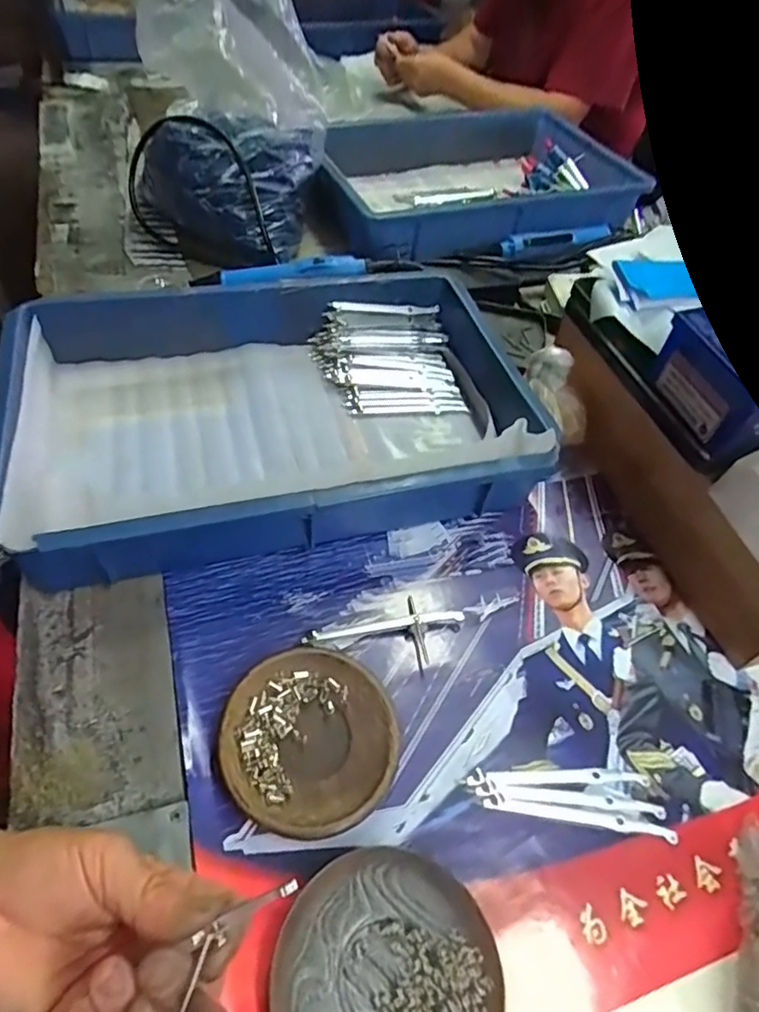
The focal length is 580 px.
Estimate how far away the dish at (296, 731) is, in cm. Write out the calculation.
Endpoints: (307, 646), (307, 841)
Real span ≈ 12.6 cm
Apparent span = 841 - 646 = 195 px
Depth = focal length * real span / apparent span = 580 * 12.6 / 195 = 37.5 cm
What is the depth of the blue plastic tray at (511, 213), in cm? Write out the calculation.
Endpoints: (330, 211), (647, 174)
Real span ≈ 45.1 cm
Apparent span = sqrt((647 - 330)^2 + (211 - 174)^2) = 319 px
Depth = focal length * real span / apparent span = 580 * 45.1 / 319 = 82.0 cm
